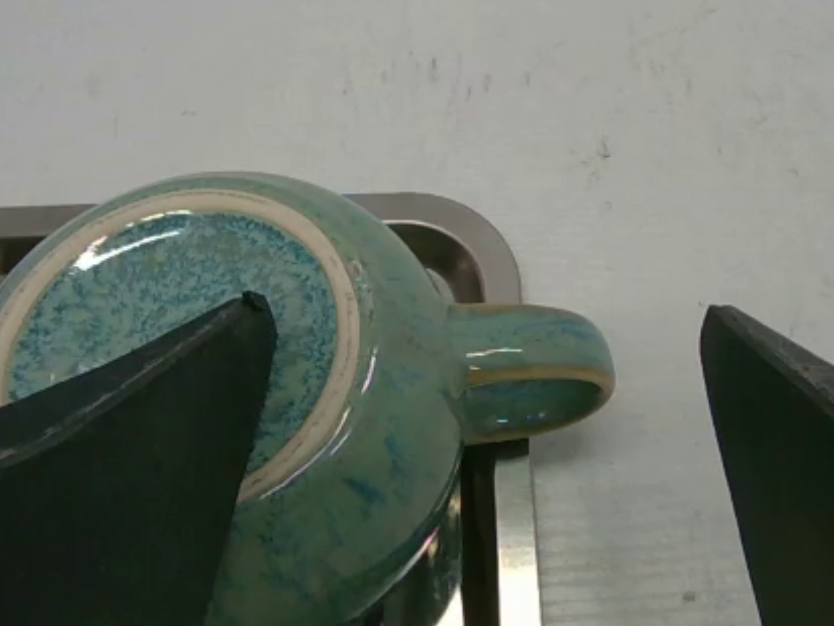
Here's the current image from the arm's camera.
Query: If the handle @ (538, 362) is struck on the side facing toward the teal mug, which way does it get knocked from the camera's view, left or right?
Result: Right.
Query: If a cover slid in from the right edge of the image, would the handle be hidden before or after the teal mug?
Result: Before.
